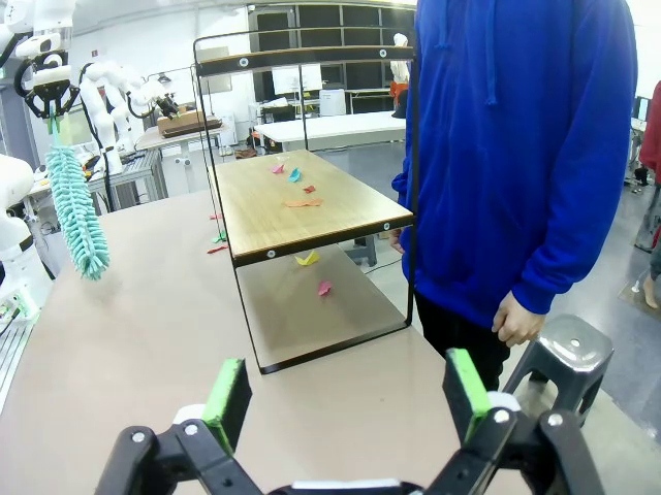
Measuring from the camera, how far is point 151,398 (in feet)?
1.295

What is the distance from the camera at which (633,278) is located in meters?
1.802

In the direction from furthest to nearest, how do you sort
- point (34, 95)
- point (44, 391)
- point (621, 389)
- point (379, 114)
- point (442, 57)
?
point (379, 114) → point (621, 389) → point (34, 95) → point (442, 57) → point (44, 391)

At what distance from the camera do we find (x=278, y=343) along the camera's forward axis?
18.85 inches

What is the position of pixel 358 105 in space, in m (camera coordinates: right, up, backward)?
(0.572, 2.989, -7.060)

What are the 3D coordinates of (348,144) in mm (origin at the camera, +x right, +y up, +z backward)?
(96, 576, -1898)

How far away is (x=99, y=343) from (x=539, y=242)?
668 mm

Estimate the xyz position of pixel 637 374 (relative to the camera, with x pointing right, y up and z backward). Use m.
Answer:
(1.371, -0.537, -1.184)

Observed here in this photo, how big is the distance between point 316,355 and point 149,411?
0.219 meters

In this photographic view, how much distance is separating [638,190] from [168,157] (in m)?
4.855

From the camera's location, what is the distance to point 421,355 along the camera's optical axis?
1.447 ft

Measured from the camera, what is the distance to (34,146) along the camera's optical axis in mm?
4178

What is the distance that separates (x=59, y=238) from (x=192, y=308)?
216.5 centimetres

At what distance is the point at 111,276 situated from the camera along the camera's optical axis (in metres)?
0.662

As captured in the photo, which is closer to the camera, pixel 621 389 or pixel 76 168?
pixel 76 168

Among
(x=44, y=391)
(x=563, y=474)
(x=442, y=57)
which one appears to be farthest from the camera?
(x=442, y=57)

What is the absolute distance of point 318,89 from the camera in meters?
5.484

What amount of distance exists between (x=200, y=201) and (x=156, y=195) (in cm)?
158.5

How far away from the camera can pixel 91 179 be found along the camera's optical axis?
1.941 metres

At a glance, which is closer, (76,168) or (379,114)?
(76,168)

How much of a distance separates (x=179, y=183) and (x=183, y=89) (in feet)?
12.260

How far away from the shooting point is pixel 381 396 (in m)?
0.390
